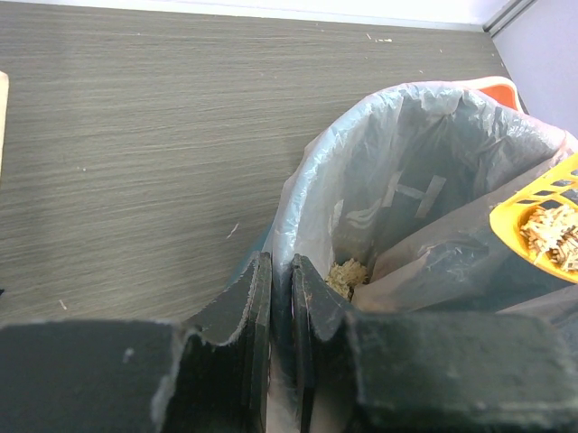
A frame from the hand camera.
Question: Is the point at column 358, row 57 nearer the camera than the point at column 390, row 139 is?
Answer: no

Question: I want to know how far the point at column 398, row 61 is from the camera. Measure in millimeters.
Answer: 631

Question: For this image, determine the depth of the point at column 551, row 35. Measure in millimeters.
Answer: 699

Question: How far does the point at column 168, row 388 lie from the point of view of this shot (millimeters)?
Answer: 30

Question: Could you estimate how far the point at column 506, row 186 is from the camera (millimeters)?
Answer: 237

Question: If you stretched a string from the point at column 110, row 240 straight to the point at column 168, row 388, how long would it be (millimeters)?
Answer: 383

